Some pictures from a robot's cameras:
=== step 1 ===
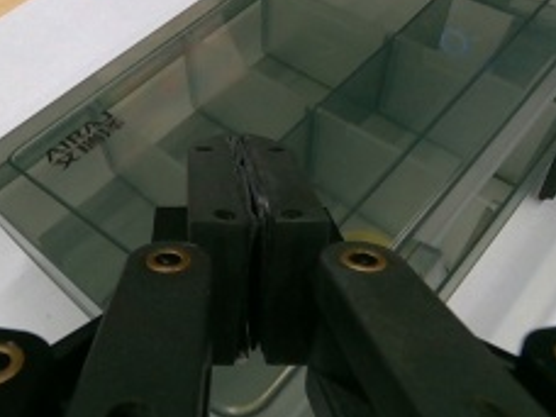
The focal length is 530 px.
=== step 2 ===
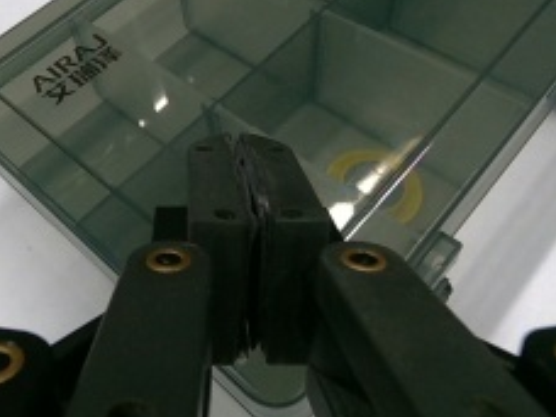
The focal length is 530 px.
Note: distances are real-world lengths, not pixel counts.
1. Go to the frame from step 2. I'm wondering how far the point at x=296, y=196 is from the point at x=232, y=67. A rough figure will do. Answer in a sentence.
distance from the point at x=232, y=67 to the point at x=296, y=196 is roughly 5 inches
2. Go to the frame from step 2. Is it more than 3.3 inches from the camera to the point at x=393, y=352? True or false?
False
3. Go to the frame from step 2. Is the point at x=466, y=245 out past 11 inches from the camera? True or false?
False
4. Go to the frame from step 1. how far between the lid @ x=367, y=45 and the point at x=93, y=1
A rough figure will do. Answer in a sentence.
A string stretched from the lid @ x=367, y=45 to the point at x=93, y=1 would measure 7 inches.
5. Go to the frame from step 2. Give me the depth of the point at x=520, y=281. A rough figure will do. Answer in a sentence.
Looking through the camera, the point at x=520, y=281 is about 6 inches away.
